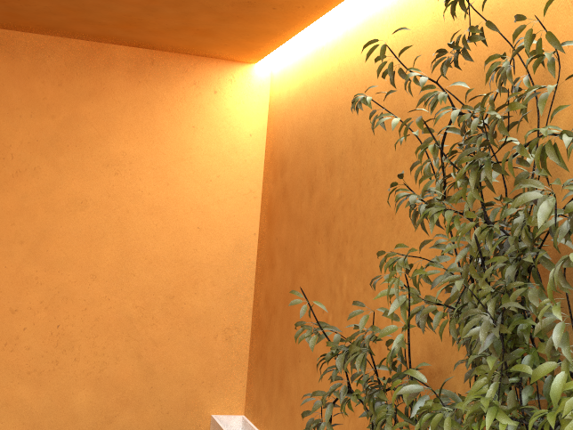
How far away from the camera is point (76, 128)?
5464mm

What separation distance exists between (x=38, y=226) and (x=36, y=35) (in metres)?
1.31

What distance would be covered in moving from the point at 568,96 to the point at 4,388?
4.27 m

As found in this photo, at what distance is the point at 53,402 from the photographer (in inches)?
213

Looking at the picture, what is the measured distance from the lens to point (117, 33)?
521cm

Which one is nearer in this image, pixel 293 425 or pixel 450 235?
pixel 450 235

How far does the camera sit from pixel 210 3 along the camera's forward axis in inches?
172

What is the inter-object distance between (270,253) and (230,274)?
44cm

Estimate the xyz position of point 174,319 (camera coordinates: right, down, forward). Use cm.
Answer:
(-81, 75, 567)

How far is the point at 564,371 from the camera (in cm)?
175

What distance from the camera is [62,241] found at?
5.43m

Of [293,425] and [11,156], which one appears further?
[11,156]

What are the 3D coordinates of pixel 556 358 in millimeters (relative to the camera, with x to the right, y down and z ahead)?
(605, 322, 1788)

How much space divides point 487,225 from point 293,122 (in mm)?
3053

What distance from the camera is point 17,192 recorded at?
17.5 ft

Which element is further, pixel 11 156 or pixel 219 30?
pixel 11 156

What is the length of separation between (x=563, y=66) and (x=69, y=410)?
419 centimetres

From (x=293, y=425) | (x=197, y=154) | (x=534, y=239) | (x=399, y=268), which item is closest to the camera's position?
(x=534, y=239)

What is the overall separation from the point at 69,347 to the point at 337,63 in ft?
8.86

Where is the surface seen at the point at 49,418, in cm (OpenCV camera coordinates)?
(-165, 142, 540)

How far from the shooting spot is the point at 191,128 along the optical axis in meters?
5.71

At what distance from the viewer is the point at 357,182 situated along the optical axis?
161 inches

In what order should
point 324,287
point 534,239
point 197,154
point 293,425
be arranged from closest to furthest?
point 534,239 < point 324,287 < point 293,425 < point 197,154
